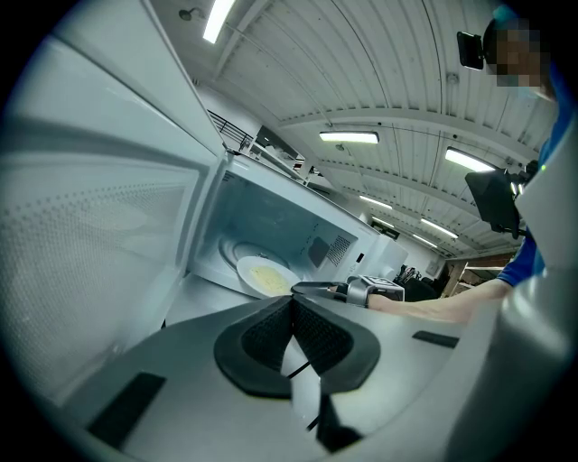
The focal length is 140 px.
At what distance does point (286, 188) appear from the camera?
217 mm

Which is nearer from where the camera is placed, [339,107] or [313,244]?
[313,244]

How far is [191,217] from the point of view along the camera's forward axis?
16.8 cm

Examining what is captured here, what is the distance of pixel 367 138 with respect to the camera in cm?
175.0

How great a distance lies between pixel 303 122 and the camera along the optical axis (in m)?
2.468

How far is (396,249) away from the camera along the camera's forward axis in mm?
246

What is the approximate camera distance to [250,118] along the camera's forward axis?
361.8 cm

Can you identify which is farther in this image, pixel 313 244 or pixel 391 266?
pixel 313 244

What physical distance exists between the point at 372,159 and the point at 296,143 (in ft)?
6.965

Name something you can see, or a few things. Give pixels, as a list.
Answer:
- microwave door (99, 225)

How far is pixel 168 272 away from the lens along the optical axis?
14.6 centimetres

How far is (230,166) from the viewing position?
19.4 cm

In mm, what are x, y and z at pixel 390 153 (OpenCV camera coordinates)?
(2058, -1554, 2194)

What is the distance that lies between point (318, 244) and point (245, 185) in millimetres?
304

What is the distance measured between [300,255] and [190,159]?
0.463m

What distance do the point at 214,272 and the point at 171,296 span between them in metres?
0.090

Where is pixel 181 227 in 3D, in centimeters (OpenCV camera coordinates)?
(-14.7, -0.3, 15.7)

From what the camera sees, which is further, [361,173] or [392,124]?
[361,173]
